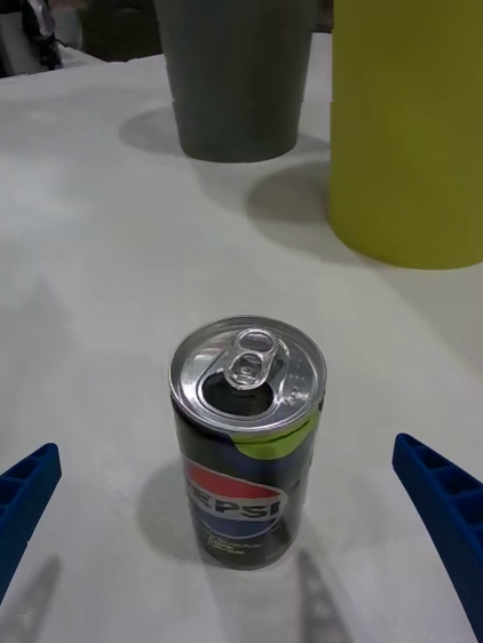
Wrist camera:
Question: Determine the distance from point <100, 92> to point <285, 0>. Measure in meters. Tell me briefly.
Answer: 0.477 m

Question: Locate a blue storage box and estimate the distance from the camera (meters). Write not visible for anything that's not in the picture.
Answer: not visible

Question: Find the depth of point <2, 171>. Measure in meters. Tell me briefly.
Answer: I'd say 0.533 m.

